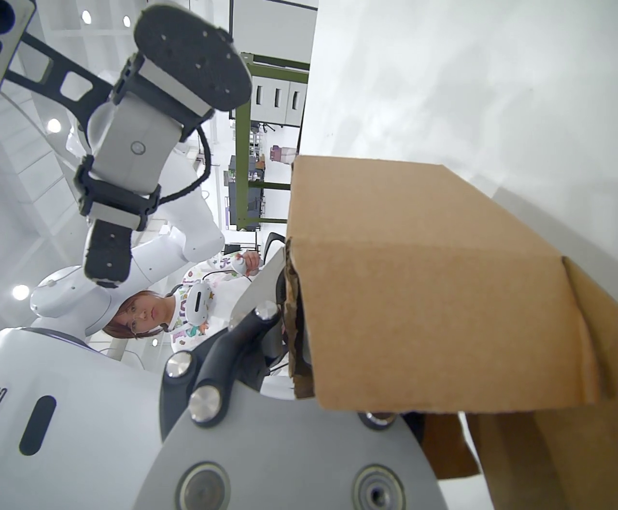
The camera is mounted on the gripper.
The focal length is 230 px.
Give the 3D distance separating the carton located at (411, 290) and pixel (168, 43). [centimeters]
Approx. 13.9 centimeters.
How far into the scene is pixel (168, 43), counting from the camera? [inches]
Approx. 3.8 inches.
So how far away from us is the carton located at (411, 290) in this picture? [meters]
Approx. 0.057 meters.
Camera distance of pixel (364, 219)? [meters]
Approx. 0.072 meters.
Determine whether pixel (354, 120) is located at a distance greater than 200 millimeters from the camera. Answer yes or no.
Yes.
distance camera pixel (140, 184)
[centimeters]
Approx. 14.9 centimeters.
